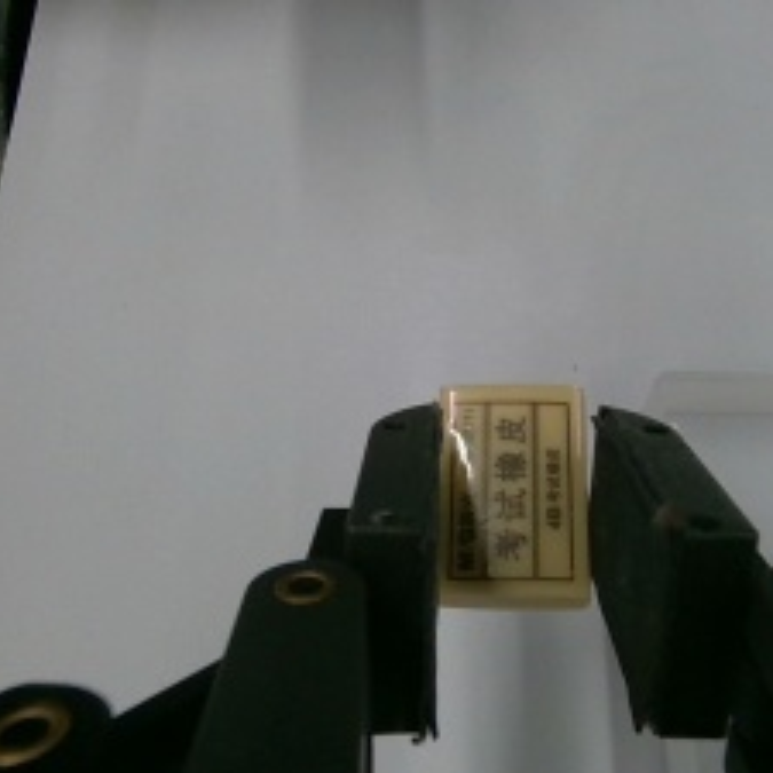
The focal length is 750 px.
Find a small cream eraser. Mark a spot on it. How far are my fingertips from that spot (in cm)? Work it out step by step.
Where the fingertips would meet: pixel (501, 455), depth ≈ 11.2 cm
Small cream eraser: pixel (510, 486), depth ≈ 9.0 cm
Ahead = object depth - fingertip depth = 9.0 - 11.2 = -2.2 cm
Right of the fingertips ≈ -0.1 cm
Down from the fingertips ≈ 0.2 cm
Distance = sqrt(ahead^2 + right^2 + down^2) = sqrt((-2.2)^2 + (-0.1)^2 + 0.2^2) = 2.2 cm
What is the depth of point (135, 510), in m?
0.180
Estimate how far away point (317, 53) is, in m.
0.235
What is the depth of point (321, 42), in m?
0.237
